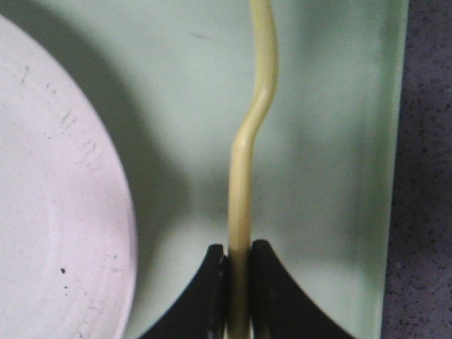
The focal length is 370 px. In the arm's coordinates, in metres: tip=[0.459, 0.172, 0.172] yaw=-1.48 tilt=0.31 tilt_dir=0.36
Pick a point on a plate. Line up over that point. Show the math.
Plate: at (69, 242)
Going straight down, the gripper lands at: (246, 272)
Gap right in the picture ≈ -0.082 m
Gap up in the picture ≈ -0.002 m
Picture right, in the arm's axes = (cos(yaw), sin(yaw)) = (cos(-1.48), sin(-1.48)) = (0.091, -0.996)
Picture up, in the arm's axes = (-sin(yaw), cos(yaw)) = (0.996, 0.091)
Move = gap right × picture right + gap up × picture up = -0.082 × (0.091, -0.996) + (-0.002) × (0.996, 0.091) = (-0.009, 0.081) m
Target = tip + move = (0.459, 0.172) + (-0.009, 0.081) = (0.450, 0.253) m
Length of the move = √((-0.009)² + 0.081²) = 0.081 m
Lined up to begin with (within 0.02 m)? 0.081 ≥ 0.02, so no
